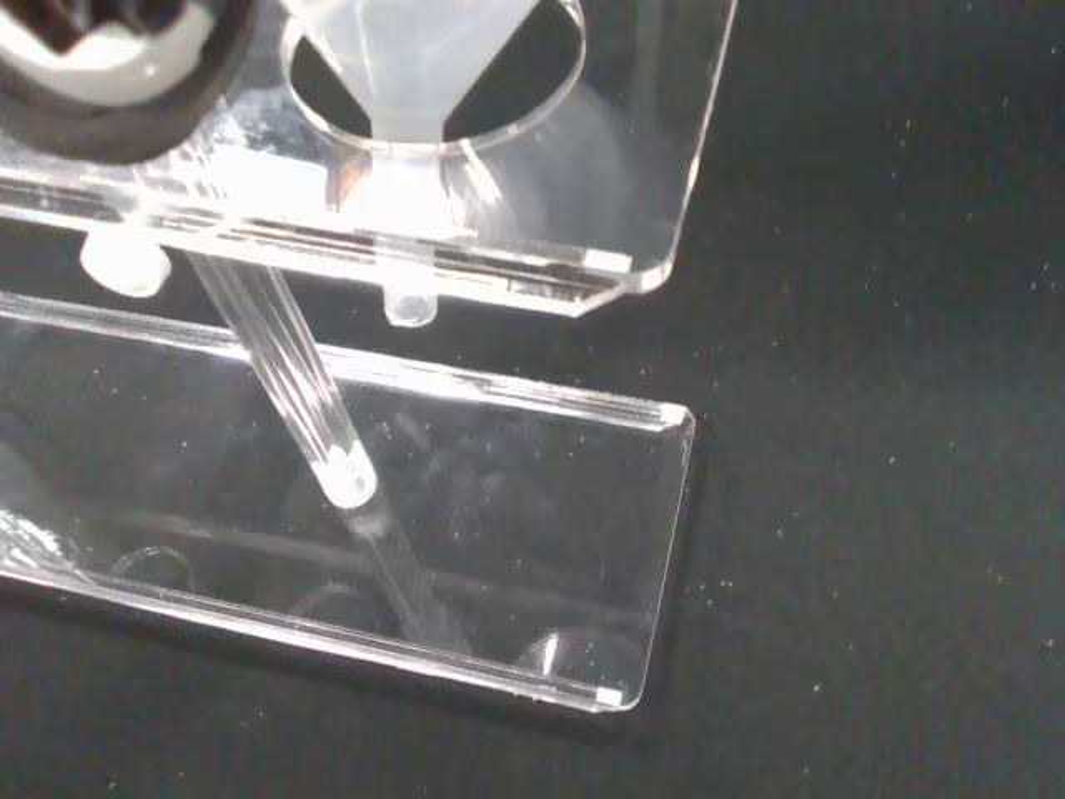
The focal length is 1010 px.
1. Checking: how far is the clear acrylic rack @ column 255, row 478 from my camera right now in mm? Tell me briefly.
321 millimeters or so.
